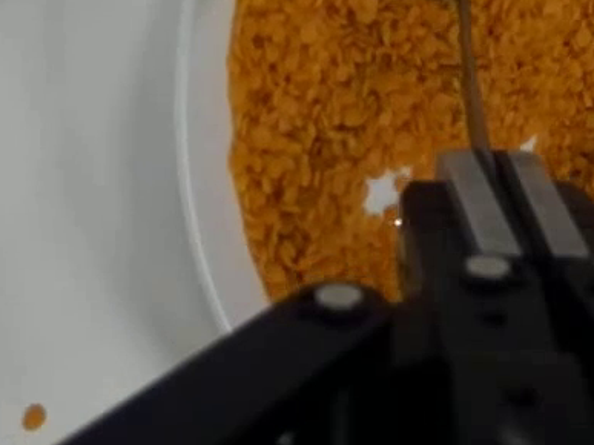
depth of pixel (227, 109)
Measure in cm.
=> The depth of pixel (227, 109) is 20.4 centimeters.
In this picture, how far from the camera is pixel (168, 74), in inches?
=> From the lens, pixel (168, 74) is about 8.0 inches away.
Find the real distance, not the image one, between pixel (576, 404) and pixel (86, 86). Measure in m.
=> The actual distance between pixel (576, 404) and pixel (86, 86) is close to 0.121 meters.
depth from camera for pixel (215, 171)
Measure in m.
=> The distance from the camera to pixel (215, 171) is 0.201 meters.
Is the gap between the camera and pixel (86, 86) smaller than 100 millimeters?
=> No.
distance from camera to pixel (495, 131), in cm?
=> The depth of pixel (495, 131) is 25.4 centimeters.
